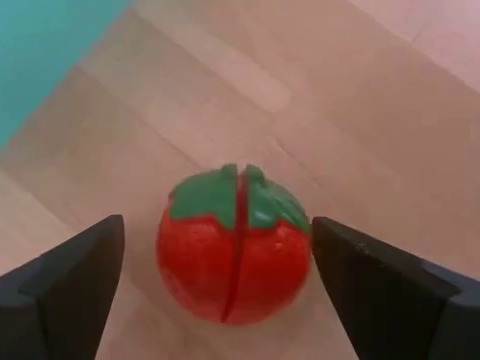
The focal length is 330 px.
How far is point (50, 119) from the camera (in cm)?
12.5
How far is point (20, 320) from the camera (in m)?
0.05
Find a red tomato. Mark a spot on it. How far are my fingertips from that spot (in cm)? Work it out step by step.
Where the fingertips would meet: at (224, 233), depth ≈ 10.9 cm
Red tomato: at (234, 249), depth ≈ 7.9 cm
Ahead = object depth − fingertip depth = 7.9 − 10.9 = -3.0 cm
Right of the fingertips ≈ 0.0 cm
Down from the fingertips ≈ -0.1 cm
Total distance = √(ahead² + right² + down²) = √((-3.0)² + 0.0² + (-0.1)²) = 3.0 cm
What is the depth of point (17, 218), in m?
0.12
